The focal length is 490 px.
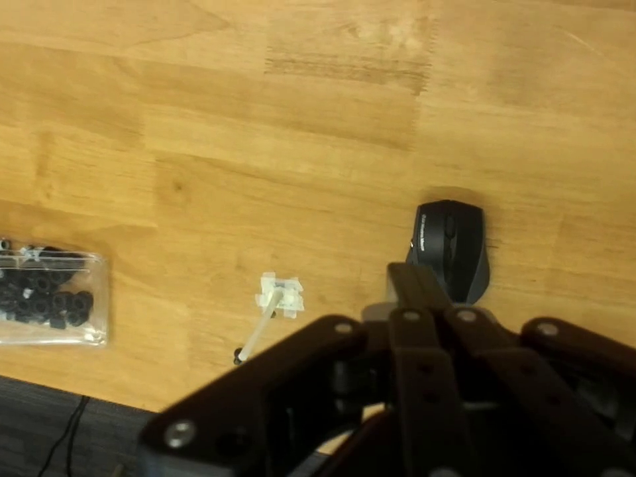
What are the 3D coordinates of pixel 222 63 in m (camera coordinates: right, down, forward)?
(-0.082, -0.151, 0.422)

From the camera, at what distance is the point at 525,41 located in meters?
0.37

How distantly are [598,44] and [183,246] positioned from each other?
1.293 ft

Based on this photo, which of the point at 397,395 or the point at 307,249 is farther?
the point at 307,249

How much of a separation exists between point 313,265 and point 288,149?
4.41 inches

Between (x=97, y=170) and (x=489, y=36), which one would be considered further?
(x=97, y=170)

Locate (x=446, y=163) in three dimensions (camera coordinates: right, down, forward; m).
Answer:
(0.108, -0.063, 0.410)

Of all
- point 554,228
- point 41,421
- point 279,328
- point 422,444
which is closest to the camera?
point 422,444

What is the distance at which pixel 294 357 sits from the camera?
108 millimetres

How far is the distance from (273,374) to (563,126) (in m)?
0.36

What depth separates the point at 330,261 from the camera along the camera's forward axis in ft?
1.50

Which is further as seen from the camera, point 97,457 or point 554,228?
point 97,457

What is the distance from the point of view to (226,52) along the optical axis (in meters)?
0.42

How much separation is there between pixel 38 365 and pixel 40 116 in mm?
291

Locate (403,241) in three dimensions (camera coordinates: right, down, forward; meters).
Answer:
(0.077, 0.003, 0.438)

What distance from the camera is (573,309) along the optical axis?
1.391ft

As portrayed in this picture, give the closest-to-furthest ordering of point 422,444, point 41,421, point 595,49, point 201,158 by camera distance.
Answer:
1. point 422,444
2. point 595,49
3. point 201,158
4. point 41,421

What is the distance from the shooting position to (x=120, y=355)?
54.2 centimetres

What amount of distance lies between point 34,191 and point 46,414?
1528 mm

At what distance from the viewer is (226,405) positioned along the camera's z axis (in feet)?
0.30

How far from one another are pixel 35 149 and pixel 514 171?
0.45 meters

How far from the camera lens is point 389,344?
113 mm

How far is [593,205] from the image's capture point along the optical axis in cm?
39.5
